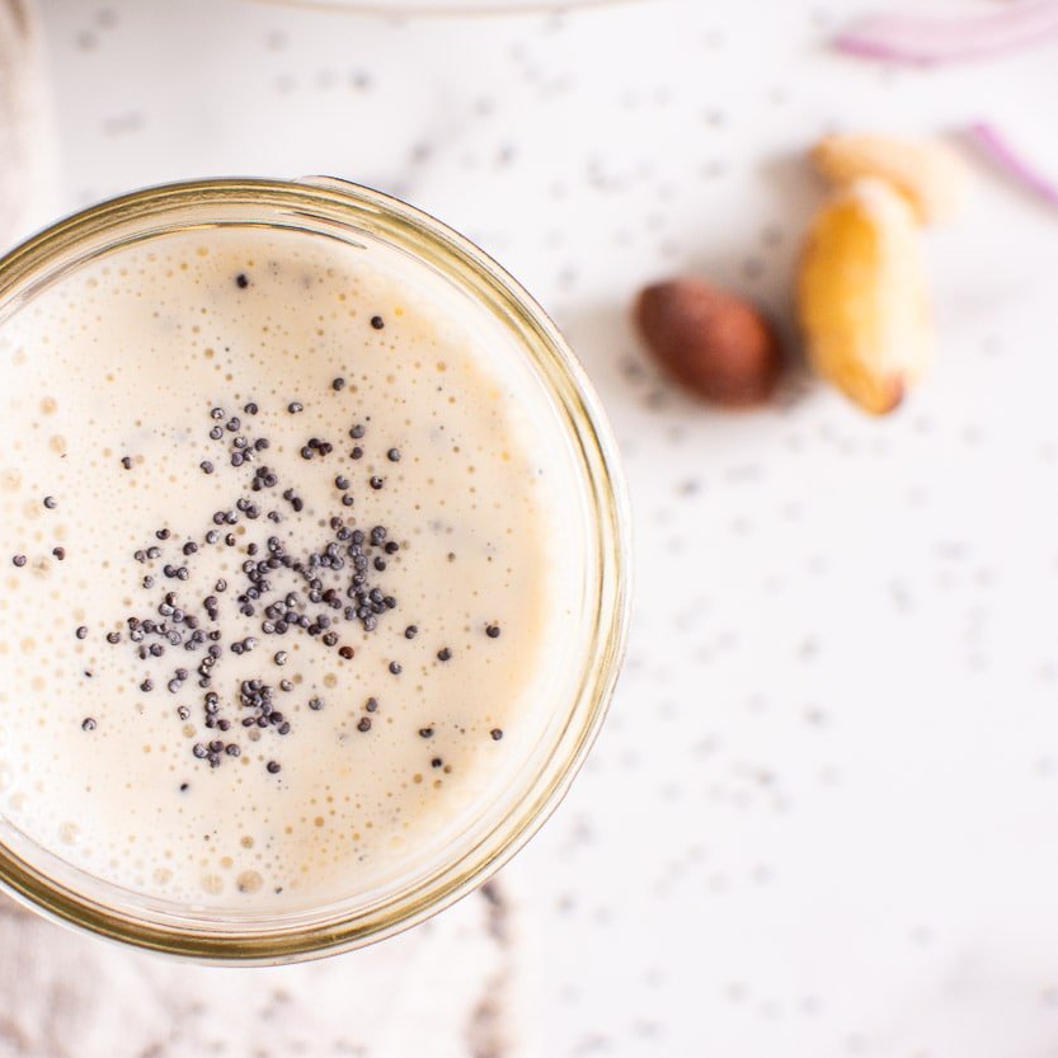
[request] What depth would a depth sensor at the camera report for the glass jar?
(a) 0.19 metres (b) 0.53 metres (c) 0.32 metres (d) 0.87 metres
[reply] (a) 0.19 metres
[request] What depth would a depth sensor at the camera report for the spot at pixel (696, 194)?
(a) 0.48 metres (b) 0.24 metres
[reply] (b) 0.24 metres
[request] What depth would a depth sensor at the camera report for the spot at pixel (796, 743)?
(a) 0.02 metres (b) 0.24 metres (c) 0.11 metres (d) 0.05 metres
[reply] (b) 0.24 metres
